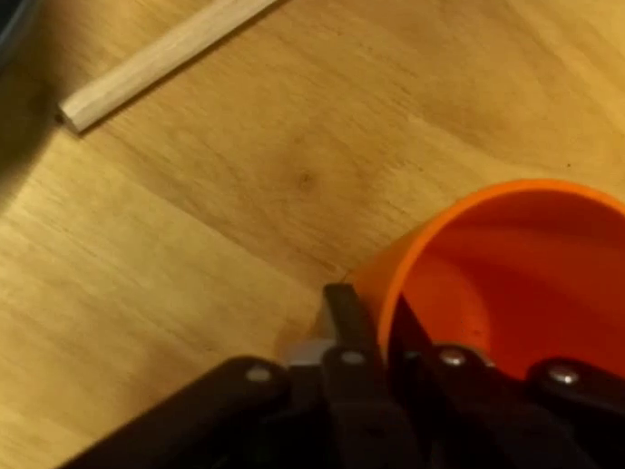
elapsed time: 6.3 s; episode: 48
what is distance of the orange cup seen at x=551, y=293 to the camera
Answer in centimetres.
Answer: It's about 20.4 cm away.
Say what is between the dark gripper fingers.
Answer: The wall of an orange cup
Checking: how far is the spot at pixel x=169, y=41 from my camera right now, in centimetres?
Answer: Around 21.6 cm.
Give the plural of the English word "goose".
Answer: The plural of "goose" is "geese".
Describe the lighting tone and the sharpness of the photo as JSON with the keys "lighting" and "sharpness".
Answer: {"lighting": "warm", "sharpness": "slightly blurry"}
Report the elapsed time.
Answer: 6.3 s
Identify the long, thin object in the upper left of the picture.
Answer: It is a pale wooden stick.
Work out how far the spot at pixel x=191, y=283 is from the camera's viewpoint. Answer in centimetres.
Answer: It's about 21.6 cm away.
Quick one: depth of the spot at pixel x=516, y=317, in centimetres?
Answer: 22.1 cm, roughly.
